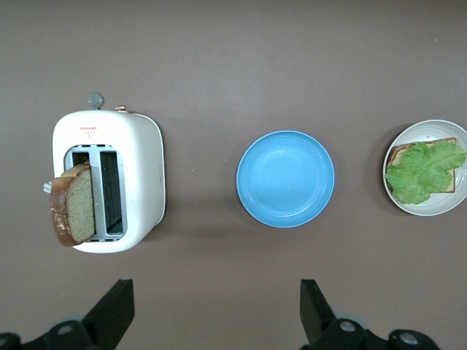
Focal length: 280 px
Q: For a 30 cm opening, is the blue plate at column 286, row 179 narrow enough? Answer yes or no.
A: yes
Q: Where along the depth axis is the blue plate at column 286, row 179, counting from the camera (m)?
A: 0.587 m
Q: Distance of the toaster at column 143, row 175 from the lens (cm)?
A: 44.1 cm
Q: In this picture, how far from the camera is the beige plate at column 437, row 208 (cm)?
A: 59.4 cm
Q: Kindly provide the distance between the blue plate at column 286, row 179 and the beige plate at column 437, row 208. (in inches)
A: 12.9 in
